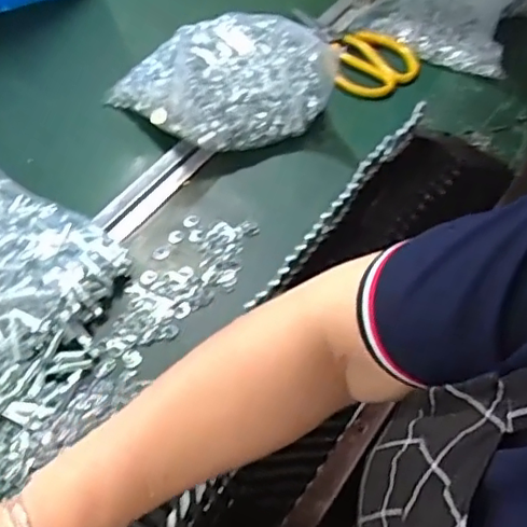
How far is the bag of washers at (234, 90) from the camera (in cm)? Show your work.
Edges: (109, 90), (332, 90)
Physical size: about 24.9 cm
Size in the image = 332 - 109 = 223 px
Focal length: about 620 px
Depth = focal length * physical size / size in the image = 620 * 24.9 / 223 = 69.2 cm
